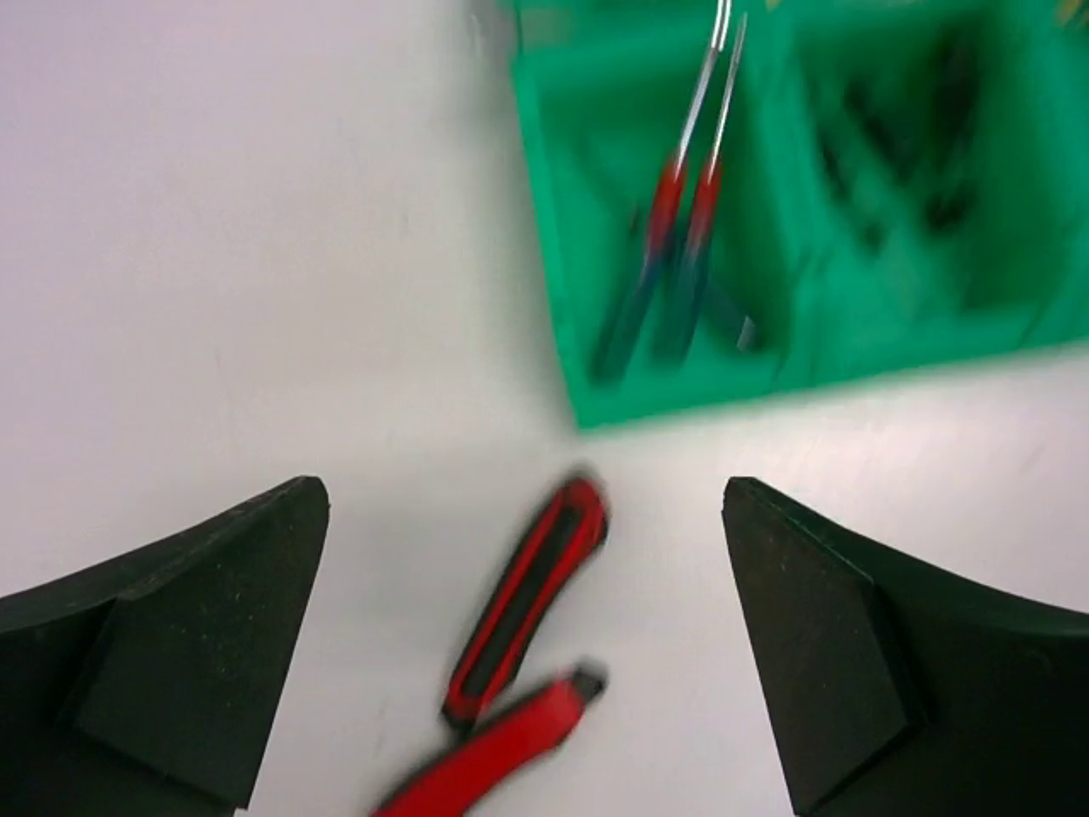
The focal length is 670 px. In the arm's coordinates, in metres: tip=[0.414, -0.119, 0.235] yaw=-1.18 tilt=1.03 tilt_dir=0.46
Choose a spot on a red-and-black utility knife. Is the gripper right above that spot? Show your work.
Red-and-black utility knife: at (569, 528)
Spot straight below the gripper: (583, 501)
Error right in the picture ≈ -0.008 m
Error up in the picture ≈ -0.014 m
Picture right, in the arm's axes = (cos(yaw), sin(yaw)) = (cos(-1.18), sin(-1.18)) = (0.381, -0.925)
Picture up, in the arm's axes = (-sin(yaw), cos(yaw)) = (0.925, 0.381)
Move = error right · picture right + error up · picture up = -0.008 · (0.381, -0.925) + (-0.014) · (0.925, 0.381) = (-0.016, 0.002) m
Target = tip + move = (0.414, -0.119) + (-0.016, 0.002) = (0.398, -0.117) m
Distance to move = √((-0.016)² + 0.002²) = 0.016 m
Lined up (within 0.02 m)? 0.016 < 0.02, so yes
